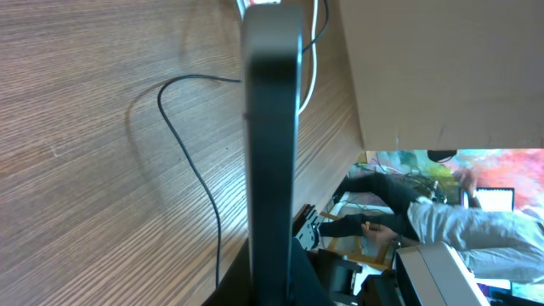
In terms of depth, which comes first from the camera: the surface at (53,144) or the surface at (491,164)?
The surface at (53,144) sits closer.
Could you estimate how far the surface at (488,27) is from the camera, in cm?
63cm.
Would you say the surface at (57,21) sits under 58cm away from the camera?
yes
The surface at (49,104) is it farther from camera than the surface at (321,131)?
no
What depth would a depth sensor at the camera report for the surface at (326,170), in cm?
That's 73cm.
